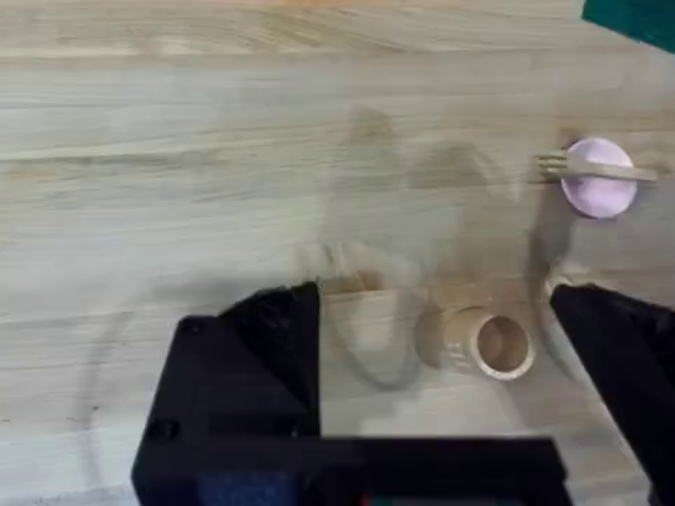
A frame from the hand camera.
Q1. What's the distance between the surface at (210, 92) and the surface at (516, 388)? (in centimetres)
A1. Approximately 38.9cm.

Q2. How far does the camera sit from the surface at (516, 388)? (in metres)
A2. It's 0.472m away.

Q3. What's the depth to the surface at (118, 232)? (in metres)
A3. I'd estimate 0.432m.

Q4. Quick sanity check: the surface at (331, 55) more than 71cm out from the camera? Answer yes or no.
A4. No

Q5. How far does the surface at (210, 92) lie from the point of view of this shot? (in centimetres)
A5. 46.4cm from the camera.

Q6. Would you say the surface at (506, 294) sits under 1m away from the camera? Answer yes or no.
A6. Yes

